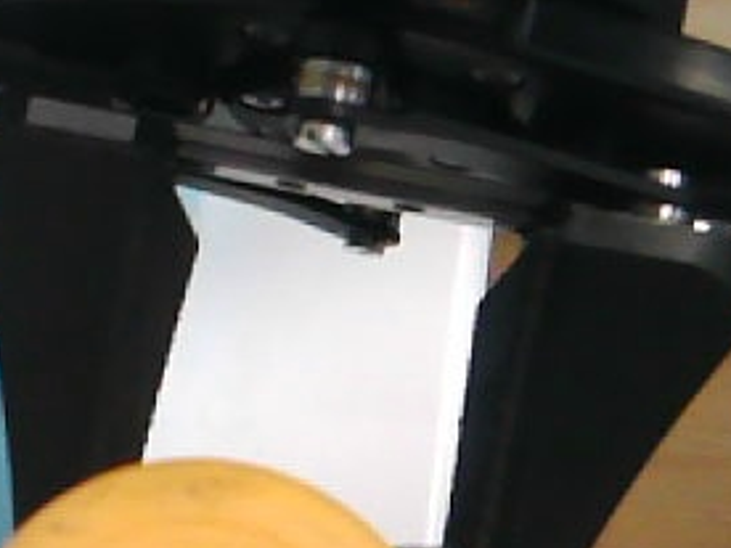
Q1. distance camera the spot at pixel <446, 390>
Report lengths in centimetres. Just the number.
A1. 46.1

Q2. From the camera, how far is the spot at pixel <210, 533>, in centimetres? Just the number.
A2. 9.5

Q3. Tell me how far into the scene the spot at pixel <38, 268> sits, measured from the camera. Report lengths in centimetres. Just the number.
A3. 13.6

